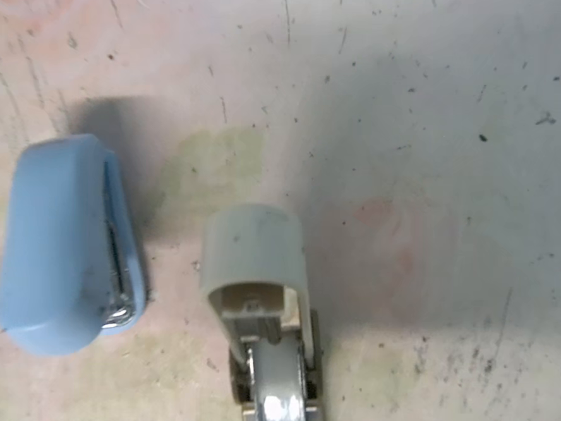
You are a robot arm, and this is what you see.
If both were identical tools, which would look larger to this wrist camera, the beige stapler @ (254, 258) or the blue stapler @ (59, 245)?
The beige stapler.
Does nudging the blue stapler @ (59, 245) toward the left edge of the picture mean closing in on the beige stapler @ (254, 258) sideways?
No.
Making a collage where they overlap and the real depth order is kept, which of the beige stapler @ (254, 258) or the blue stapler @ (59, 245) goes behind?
The blue stapler.
